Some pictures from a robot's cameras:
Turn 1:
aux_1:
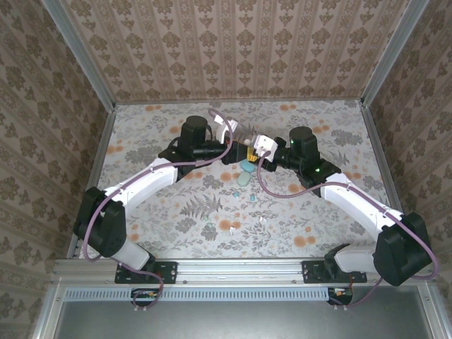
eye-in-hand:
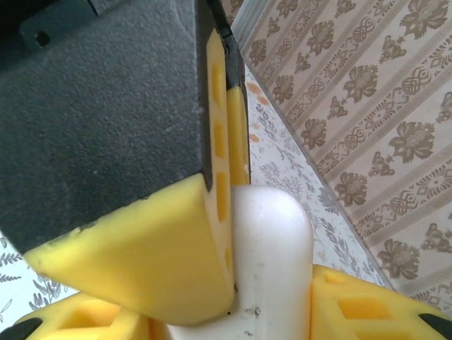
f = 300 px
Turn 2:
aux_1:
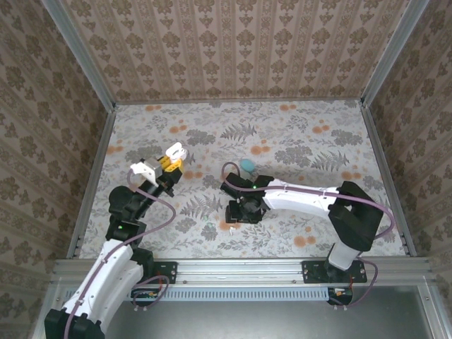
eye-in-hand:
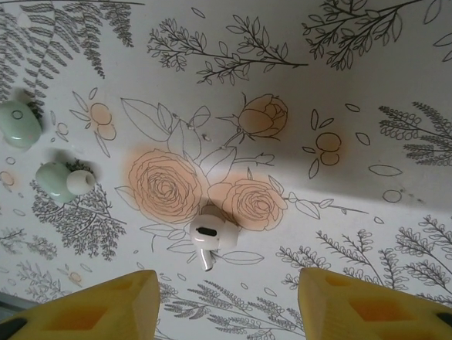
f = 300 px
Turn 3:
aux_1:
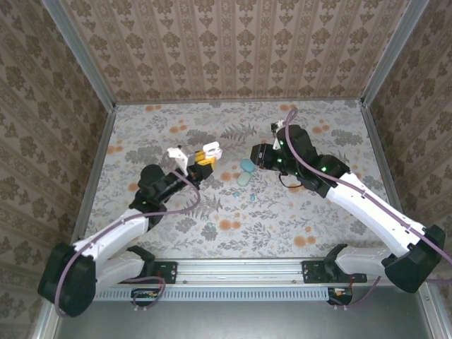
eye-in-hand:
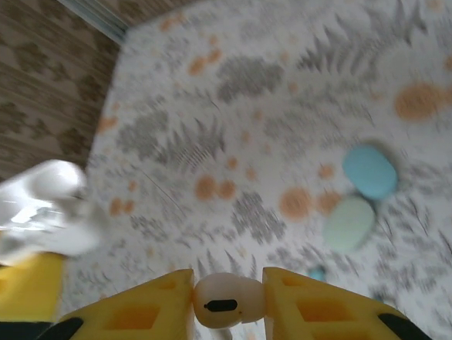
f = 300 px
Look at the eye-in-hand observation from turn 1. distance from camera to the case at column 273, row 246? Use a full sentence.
Looking through the camera, the case at column 273, row 246 is about 7.1 centimeters away.

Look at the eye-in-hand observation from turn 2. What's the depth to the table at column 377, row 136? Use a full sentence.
The distance from the camera to the table at column 377, row 136 is 10.7 centimeters.

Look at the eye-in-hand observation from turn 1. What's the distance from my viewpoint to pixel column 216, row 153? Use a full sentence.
In camera coordinates, pixel column 216, row 153 has a depth of 6.1 centimeters.

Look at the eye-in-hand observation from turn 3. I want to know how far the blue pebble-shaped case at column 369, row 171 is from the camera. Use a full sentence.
The blue pebble-shaped case at column 369, row 171 sits 30.6 centimeters from the camera.

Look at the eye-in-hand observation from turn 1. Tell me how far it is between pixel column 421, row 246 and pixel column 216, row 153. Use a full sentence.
A straight line from pixel column 421, row 246 to pixel column 216, row 153 would be 53.1 centimeters long.

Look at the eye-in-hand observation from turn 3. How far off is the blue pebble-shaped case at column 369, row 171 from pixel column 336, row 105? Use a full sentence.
The straight-line distance between pixel column 336, row 105 and the blue pebble-shaped case at column 369, row 171 is 10.6 centimeters.

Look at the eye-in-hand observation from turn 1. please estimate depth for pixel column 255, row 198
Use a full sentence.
From the lens, pixel column 255, row 198 is about 7.4 centimeters away.

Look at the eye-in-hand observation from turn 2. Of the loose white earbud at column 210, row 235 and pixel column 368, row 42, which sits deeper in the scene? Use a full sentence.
Checking the loose white earbud at column 210, row 235 against pixel column 368, row 42, the farther from the camera turns out to be the loose white earbud at column 210, row 235.

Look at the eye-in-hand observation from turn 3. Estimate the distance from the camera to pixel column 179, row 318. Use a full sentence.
Seen from the camera, pixel column 179, row 318 lies at a depth of 6.5 centimeters.

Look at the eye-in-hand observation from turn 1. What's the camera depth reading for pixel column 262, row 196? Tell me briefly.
The depth at pixel column 262, row 196 is 7.4 centimeters.

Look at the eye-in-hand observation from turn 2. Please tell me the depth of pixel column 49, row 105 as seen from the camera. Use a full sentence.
Seen from the camera, pixel column 49, row 105 lies at a depth of 13.9 centimeters.

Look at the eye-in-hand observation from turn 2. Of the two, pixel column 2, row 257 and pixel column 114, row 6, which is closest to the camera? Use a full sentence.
Between pixel column 2, row 257 and pixel column 114, row 6, the lens is nearest to pixel column 114, row 6.

